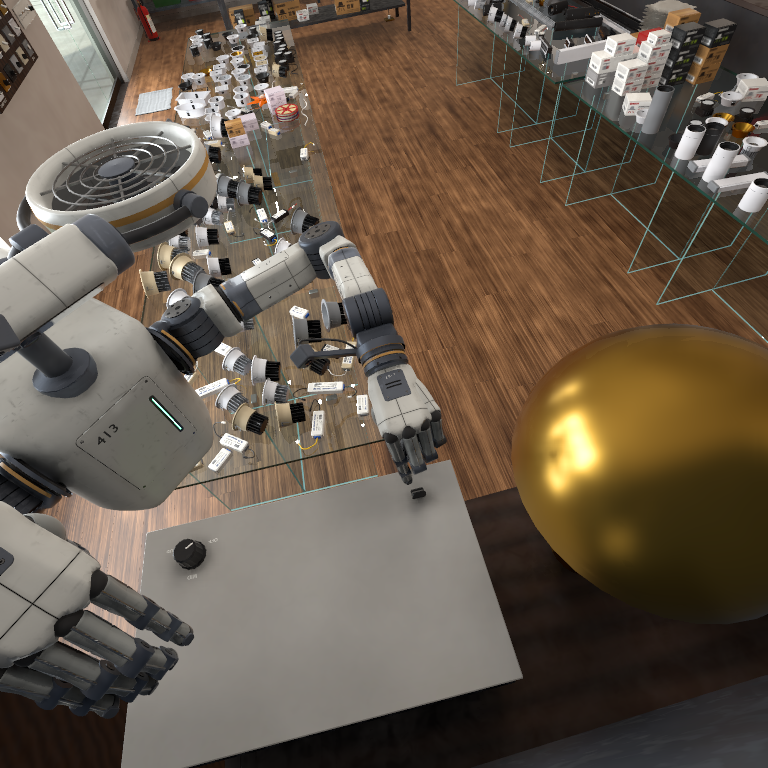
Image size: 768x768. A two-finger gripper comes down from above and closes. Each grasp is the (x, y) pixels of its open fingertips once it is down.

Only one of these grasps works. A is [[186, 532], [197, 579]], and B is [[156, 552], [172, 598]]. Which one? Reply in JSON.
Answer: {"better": "A", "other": "misses"}

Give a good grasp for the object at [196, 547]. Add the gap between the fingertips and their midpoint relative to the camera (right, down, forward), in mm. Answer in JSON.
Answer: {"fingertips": [[179, 575], [206, 536]], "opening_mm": 54, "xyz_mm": [-251, 225, 576]}

